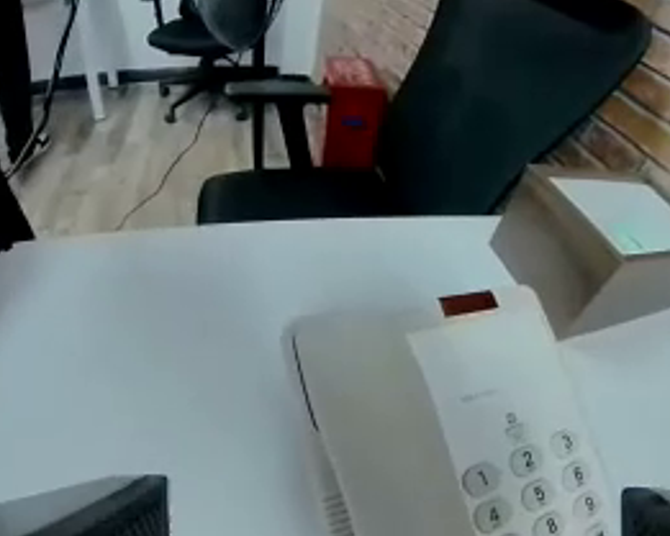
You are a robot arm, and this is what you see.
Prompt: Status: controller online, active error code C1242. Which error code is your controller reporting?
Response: C1242

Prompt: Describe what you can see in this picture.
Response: A white desk phone with a numbered keypad sits on a white table next to a box-like object, with black office chairs, a red box and a brick wall in the background.

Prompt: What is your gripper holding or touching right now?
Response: Nothing, it looks empty.

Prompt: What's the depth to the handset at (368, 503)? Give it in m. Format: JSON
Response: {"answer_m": 0.135}

